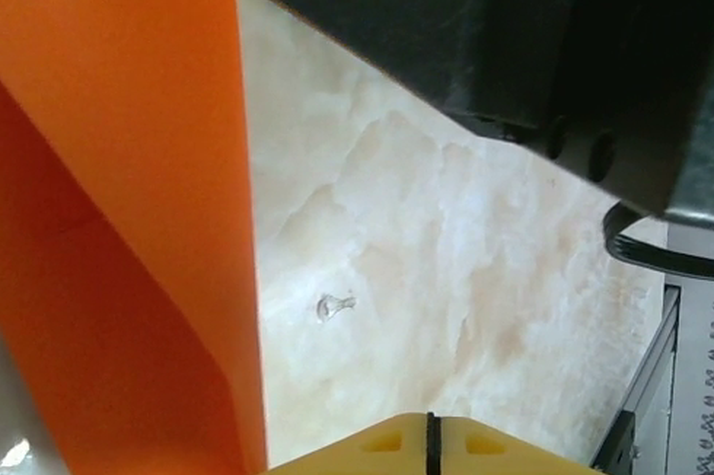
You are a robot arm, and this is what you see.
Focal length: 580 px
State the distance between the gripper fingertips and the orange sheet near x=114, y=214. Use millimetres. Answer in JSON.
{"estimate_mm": 65}

